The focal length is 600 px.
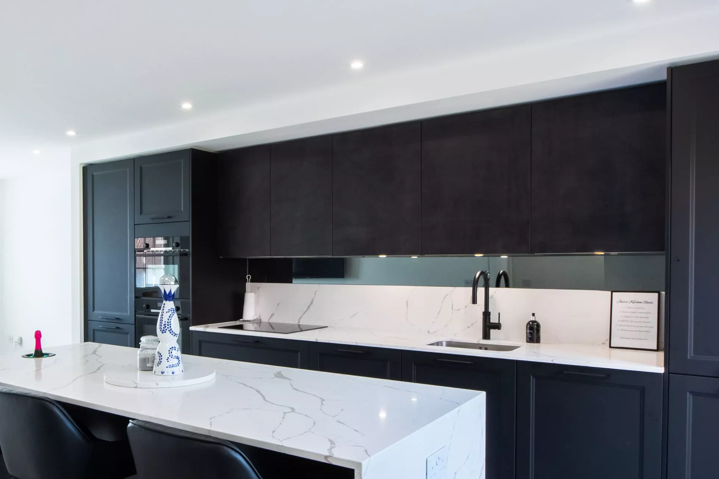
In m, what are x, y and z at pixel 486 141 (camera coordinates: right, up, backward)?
(0.69, 0.54, -3.53)

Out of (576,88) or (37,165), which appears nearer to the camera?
(576,88)

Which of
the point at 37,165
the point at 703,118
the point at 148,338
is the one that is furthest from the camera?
the point at 37,165

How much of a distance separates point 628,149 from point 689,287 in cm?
76

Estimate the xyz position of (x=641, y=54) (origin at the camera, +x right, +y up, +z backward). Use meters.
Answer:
(1.23, 0.81, -2.90)

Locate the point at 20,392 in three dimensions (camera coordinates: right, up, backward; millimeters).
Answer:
(-1147, -517, -1883)

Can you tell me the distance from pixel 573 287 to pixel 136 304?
324 cm

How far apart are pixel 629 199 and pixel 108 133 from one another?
382cm

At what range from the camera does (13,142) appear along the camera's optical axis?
5002mm

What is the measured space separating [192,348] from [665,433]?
3.02 metres

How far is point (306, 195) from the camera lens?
4.17 metres

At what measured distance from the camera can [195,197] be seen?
175 inches

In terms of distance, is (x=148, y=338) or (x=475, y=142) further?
(x=475, y=142)

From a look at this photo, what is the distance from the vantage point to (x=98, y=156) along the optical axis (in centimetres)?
500

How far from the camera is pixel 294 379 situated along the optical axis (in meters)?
2.24

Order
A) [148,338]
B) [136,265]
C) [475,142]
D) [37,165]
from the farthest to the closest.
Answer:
[37,165], [136,265], [475,142], [148,338]

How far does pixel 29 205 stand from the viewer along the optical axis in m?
6.74

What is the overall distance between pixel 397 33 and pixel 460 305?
1770 mm

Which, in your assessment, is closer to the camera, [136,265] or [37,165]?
[136,265]

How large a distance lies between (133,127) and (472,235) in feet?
9.04

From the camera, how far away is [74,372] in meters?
2.29

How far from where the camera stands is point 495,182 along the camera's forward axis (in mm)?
3496

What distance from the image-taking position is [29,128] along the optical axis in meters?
4.49
